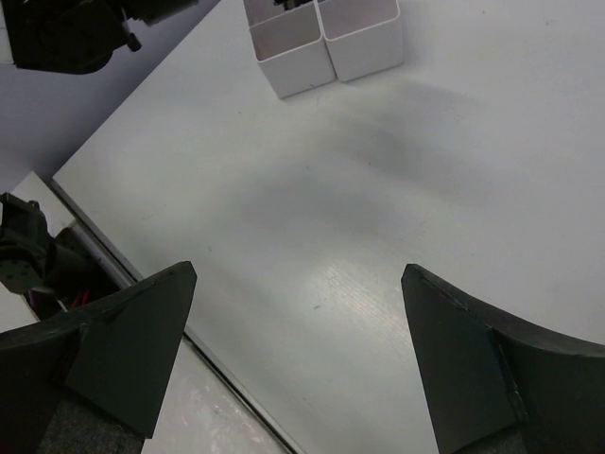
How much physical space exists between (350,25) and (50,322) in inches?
19.69

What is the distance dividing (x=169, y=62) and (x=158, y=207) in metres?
0.320

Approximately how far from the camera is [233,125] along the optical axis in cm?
55.2

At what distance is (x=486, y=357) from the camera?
0.256 feet

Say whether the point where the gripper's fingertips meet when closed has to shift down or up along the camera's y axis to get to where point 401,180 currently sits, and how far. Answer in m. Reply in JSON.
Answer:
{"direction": "up", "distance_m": 0.069}

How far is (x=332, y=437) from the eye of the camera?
0.329 metres

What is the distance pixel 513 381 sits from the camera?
6.7 centimetres

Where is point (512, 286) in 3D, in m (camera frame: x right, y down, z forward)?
(0.183, 0.056, 0.333)

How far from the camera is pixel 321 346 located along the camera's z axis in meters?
0.367

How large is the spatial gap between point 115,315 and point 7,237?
0.391 m

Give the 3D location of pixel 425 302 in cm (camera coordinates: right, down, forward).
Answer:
(3.7, 2.5, 11.9)

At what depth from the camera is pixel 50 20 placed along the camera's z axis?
0.251m

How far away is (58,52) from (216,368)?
0.318 m

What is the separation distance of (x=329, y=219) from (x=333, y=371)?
16.3 centimetres

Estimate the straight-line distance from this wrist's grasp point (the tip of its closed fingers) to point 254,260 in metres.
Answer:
0.294

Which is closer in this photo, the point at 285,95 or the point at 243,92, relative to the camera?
the point at 285,95

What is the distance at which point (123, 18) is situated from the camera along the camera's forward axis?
0.270 metres

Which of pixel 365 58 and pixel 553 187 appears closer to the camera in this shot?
pixel 553 187

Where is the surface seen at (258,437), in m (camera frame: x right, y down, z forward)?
(-0.049, 0.201, 0.348)

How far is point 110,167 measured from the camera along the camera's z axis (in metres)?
0.607

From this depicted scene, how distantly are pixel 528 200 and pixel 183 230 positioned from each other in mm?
407

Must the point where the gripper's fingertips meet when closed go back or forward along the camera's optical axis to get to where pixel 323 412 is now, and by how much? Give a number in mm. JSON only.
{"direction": "forward", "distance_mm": 191}

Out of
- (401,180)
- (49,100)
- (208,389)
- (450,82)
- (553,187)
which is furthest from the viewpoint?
(49,100)

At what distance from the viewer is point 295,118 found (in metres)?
0.515

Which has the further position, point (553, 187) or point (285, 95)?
point (285, 95)

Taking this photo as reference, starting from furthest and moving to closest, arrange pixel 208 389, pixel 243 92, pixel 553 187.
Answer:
pixel 243 92, pixel 208 389, pixel 553 187

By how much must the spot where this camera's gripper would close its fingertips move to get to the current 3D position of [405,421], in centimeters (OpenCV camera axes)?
(8.7, 15.0, 16.7)
